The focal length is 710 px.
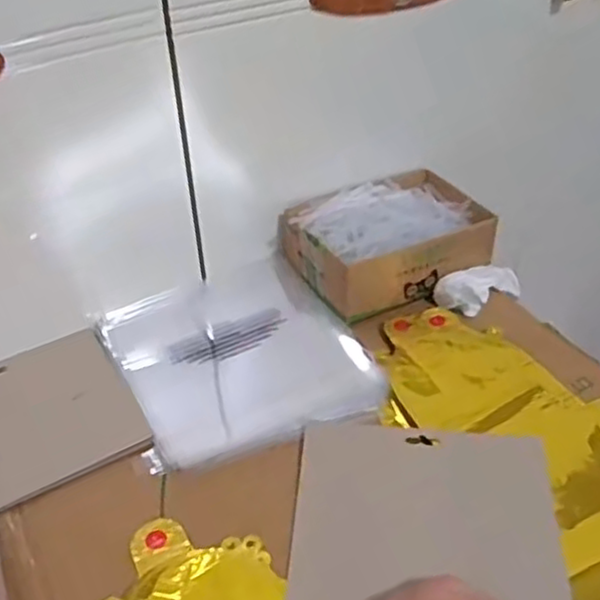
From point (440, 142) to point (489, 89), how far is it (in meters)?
0.15

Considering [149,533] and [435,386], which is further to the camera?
[435,386]

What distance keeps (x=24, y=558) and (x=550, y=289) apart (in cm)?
128.9

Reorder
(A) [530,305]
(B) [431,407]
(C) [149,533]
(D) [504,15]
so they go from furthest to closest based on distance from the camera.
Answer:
1. (A) [530,305]
2. (D) [504,15]
3. (B) [431,407]
4. (C) [149,533]

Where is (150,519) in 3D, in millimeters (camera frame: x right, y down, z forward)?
(-115, 169, 541)

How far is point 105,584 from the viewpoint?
19.83 inches

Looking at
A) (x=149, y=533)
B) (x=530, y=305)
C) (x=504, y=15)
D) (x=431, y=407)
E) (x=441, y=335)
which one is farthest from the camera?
(x=530, y=305)

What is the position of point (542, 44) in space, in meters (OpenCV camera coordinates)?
(0.456, -0.481, 1.337)

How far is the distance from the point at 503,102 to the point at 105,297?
3.344 feet

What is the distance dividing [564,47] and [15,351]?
1.12 m

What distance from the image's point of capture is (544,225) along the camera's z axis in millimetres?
1508

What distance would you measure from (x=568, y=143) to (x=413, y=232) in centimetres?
82.2

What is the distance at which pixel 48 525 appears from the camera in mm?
540

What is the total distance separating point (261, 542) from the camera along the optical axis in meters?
0.52

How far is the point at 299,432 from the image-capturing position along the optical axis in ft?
1.93

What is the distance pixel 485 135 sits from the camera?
1473mm

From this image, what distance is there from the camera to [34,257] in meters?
0.66

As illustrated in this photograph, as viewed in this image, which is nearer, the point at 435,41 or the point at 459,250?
the point at 459,250

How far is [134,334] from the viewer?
72.0 cm

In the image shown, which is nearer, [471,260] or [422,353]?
[422,353]

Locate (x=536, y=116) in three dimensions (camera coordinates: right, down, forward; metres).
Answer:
(0.469, -0.364, 1.408)

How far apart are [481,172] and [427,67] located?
0.25 meters

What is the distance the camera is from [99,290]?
0.69 meters
